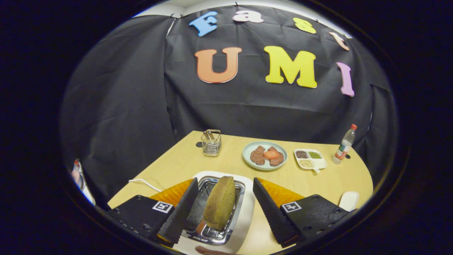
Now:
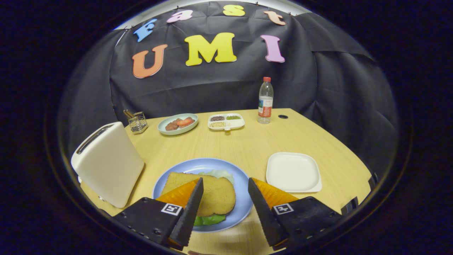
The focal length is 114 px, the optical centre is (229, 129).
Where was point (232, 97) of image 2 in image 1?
[307, 127]
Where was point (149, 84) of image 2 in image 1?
[218, 92]
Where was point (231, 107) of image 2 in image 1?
[303, 137]
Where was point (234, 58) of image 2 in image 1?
[315, 85]
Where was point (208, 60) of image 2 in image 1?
[290, 81]
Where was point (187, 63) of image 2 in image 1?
[267, 78]
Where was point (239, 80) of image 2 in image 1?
[316, 109]
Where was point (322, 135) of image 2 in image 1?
[364, 176]
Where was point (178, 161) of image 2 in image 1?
hidden
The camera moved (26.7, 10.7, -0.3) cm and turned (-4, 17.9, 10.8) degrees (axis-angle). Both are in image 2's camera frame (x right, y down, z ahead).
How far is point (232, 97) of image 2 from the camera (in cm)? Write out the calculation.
In image 1: (307, 127)
Lens distortion: too large to triangulate
Depth by eye ≈ 77.0 cm
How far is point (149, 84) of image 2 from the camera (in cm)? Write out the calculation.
In image 1: (218, 92)
Lens distortion: too large to triangulate
Depth by eye ≈ 62.3 cm
